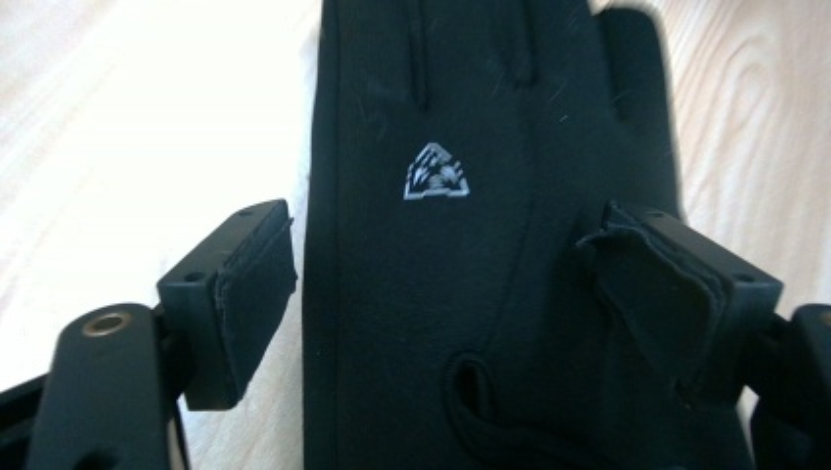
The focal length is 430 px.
- Not the length, the width: how wide is the small white logo at pixel 438,175? Use inches.
- Around 0.6 inches, I'd say.
- distance from camera to the small white logo at pixel 438,175? Use inches.
- The depth is 4.5 inches.
